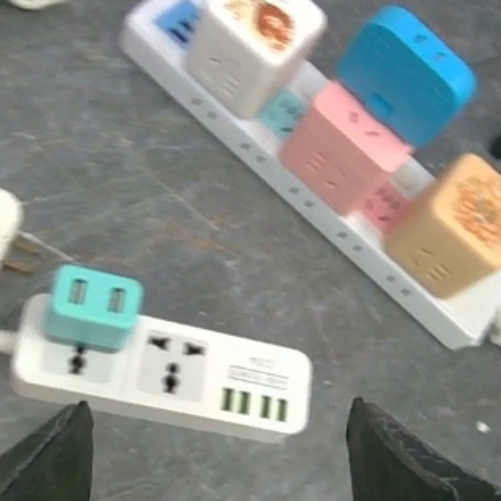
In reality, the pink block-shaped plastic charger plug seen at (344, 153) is 5.7 cm wide.
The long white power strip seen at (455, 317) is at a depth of 43.2 cm.
